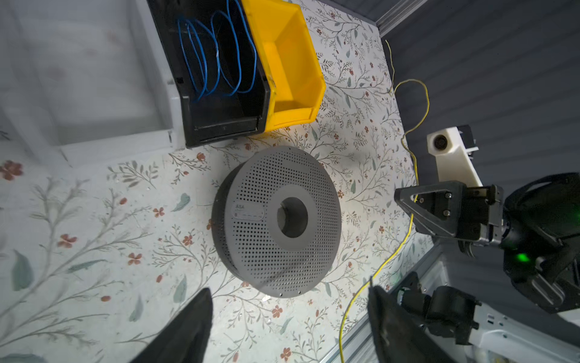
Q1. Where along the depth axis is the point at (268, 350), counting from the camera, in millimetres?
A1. It's about 311 mm away.

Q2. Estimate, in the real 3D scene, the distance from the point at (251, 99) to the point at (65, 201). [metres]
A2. 0.247 m

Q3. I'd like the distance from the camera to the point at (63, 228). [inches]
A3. Approximately 8.3 in.

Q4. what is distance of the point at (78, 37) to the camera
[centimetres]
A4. Around 23.8 cm.

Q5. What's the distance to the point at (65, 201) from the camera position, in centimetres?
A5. Estimated at 21.4 cm.

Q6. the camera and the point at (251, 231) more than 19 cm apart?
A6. Yep

